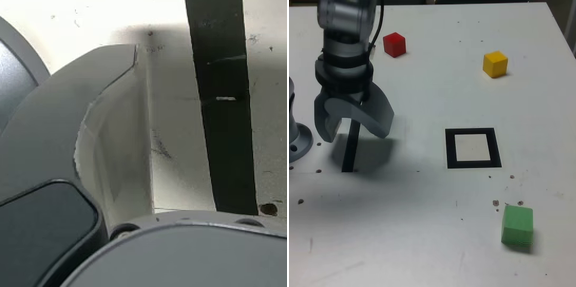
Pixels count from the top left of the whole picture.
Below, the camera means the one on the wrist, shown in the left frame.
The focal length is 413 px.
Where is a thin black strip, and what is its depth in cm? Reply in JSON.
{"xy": [220, 44], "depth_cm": 15.4}
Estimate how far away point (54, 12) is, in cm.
16.4
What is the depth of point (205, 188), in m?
0.197
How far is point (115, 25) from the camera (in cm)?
16.1
